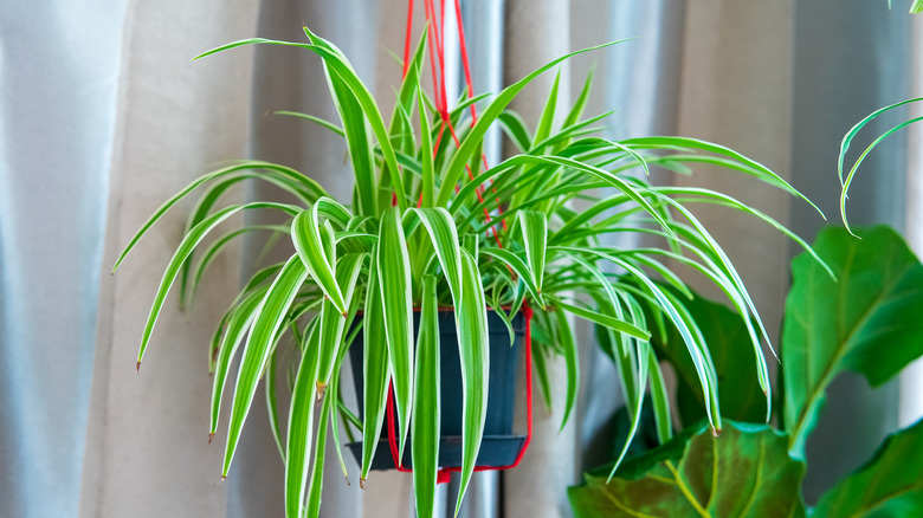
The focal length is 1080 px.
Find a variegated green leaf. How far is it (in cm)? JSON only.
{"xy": [472, 366], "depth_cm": 71.2}
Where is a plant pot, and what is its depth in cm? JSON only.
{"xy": [451, 395], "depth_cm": 82.0}
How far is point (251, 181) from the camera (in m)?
1.064
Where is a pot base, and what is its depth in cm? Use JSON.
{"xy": [449, 452], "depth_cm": 79.8}
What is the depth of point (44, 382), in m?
0.940
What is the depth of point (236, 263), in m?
1.033
